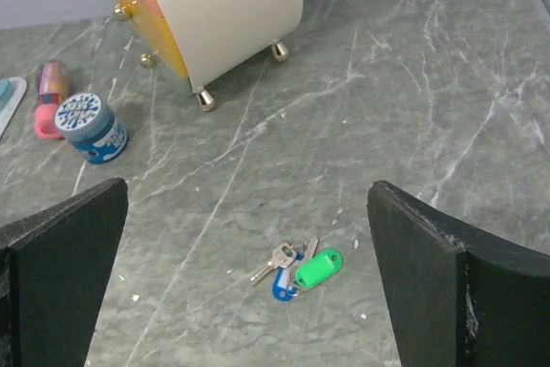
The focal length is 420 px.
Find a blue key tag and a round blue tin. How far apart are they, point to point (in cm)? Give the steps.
Blue key tag: at (285, 291), depth ~ 39.0 cm
Round blue tin: at (88, 125), depth ~ 47.9 cm
Offset across the image ~ 27.4 cm
Depth offset = 47.9 - 39.0 = 8.9 cm
Straight-line distance = sqrt(offset across the image**2 + depth offset**2) = sqrt(27.4**2 + 8.9**2) = 28.8 cm
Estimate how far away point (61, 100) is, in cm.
57.7
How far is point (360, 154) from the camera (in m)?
0.47
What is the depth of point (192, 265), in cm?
42.5
